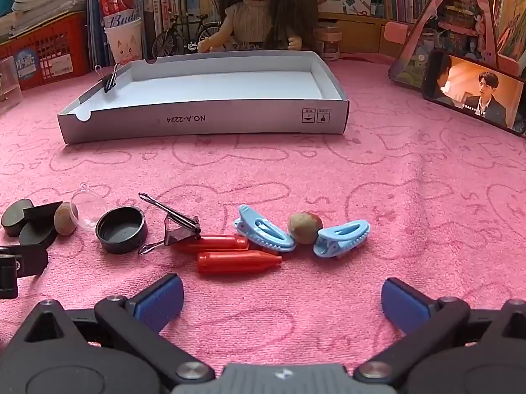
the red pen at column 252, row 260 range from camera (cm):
16.5
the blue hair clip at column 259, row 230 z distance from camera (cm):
17.6
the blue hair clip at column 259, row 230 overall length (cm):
3.4
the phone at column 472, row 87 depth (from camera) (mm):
364
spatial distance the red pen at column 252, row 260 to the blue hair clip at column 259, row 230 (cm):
1.9
